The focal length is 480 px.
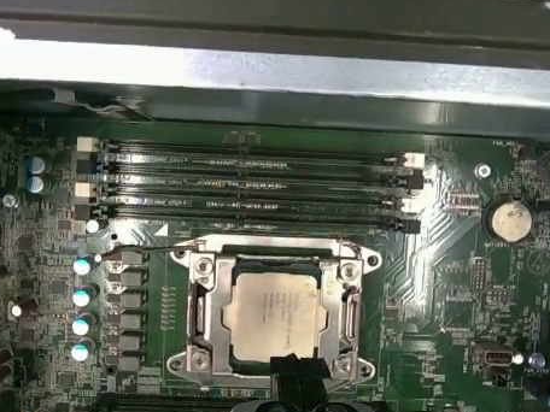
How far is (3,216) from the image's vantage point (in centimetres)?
23.1

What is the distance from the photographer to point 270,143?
23.2 centimetres

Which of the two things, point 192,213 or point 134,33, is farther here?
point 192,213

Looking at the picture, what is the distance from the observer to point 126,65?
3.22 inches

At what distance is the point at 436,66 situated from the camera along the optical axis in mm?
84

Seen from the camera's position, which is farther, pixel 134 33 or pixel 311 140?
pixel 311 140

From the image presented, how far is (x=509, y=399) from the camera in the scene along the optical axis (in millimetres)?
249

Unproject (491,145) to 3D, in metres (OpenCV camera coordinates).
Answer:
(0.108, -0.031, 0.238)

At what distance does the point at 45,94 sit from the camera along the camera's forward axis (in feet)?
0.586

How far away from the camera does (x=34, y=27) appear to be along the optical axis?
8.0 centimetres

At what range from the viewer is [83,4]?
0.080 m

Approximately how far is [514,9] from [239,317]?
0.599 ft

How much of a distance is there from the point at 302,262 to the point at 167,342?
79 millimetres

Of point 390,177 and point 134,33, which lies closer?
point 134,33

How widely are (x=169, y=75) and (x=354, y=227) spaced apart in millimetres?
168

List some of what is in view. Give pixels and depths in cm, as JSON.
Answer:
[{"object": "cpu", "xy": [274, 316], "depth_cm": 23.2}, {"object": "socket", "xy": [200, 316], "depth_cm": 23.3}]

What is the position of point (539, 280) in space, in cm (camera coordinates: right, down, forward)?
(13.6, 3.8, 24.5)

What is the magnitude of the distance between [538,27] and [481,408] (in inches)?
8.77
